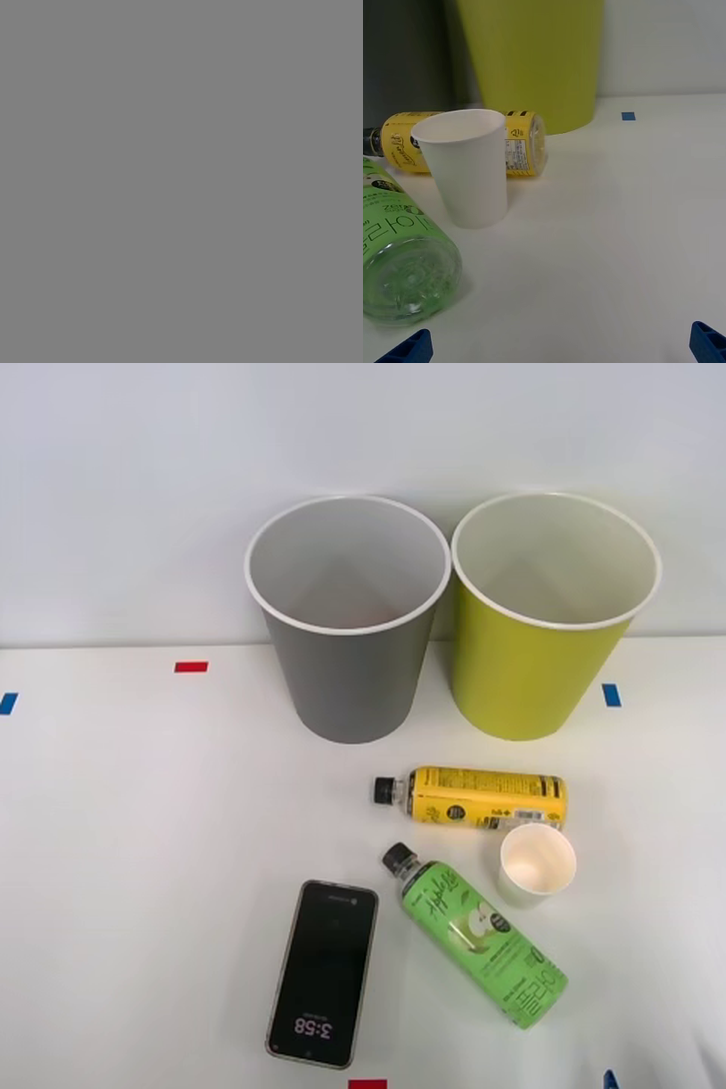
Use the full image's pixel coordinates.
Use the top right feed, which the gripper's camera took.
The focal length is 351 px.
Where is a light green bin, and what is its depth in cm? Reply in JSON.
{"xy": [528, 28], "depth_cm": 38.5}
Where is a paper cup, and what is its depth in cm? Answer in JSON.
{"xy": [465, 166], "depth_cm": 25.4}
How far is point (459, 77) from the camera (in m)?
0.565
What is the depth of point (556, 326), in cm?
21.2
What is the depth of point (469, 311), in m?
0.224
